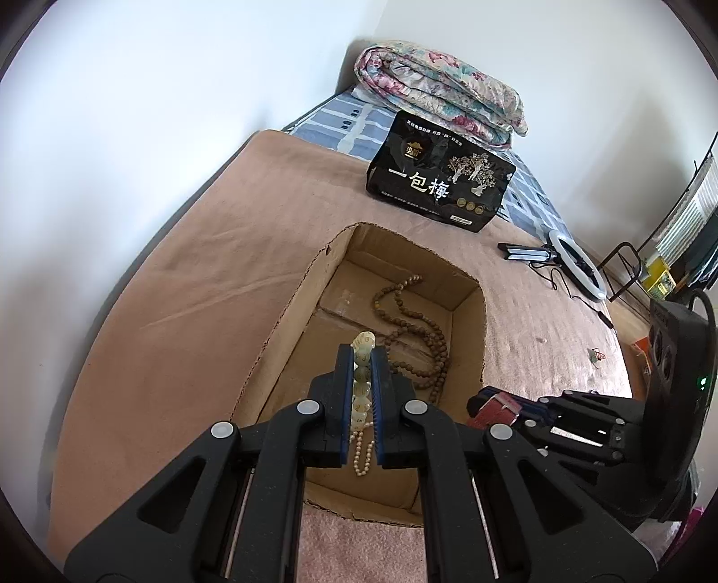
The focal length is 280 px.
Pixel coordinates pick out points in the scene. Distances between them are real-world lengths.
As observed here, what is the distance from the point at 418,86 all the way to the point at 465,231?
74.3 centimetres

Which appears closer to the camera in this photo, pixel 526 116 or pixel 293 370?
pixel 293 370

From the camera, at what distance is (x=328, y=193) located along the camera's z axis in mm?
415

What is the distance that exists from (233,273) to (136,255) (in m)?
0.134

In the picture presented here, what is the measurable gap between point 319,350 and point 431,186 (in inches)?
12.57

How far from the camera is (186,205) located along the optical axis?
1.048ft

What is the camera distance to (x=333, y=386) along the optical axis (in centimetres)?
9.0

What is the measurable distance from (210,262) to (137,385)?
15.6 centimetres

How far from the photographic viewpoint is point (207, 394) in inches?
7.67

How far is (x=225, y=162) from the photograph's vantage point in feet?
1.278

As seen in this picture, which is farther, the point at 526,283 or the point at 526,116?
the point at 526,116

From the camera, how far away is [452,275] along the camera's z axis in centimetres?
30.3

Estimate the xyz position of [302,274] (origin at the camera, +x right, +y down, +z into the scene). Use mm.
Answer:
(-65, -10, 304)

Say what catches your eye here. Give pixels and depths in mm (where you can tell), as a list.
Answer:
- open cardboard box (287,309): 204 mm
- ring light (579,265)
- pale jade bead bracelet (362,381)

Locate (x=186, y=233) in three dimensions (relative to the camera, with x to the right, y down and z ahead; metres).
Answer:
(-0.210, -0.060, 0.282)

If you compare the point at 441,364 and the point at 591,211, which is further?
the point at 591,211

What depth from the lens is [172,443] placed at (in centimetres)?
15.9

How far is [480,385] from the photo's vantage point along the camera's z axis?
215 millimetres
